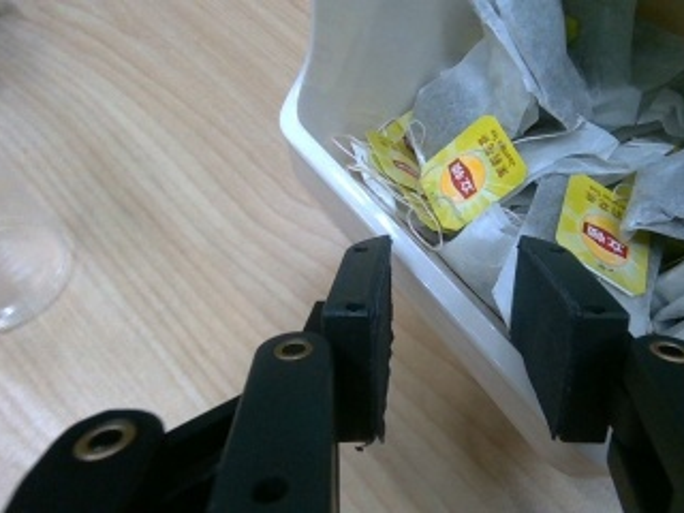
If the camera turned away from the cup by mistake, from which edge of the view would the cup leave, right or left?
A: right B: left
B
If the cup slid steadily leftward across the picture while the yellow tea bag tag at (x=473, y=174) stayed put, would their side-to-side gap shrink at first?
A: no B: yes
A
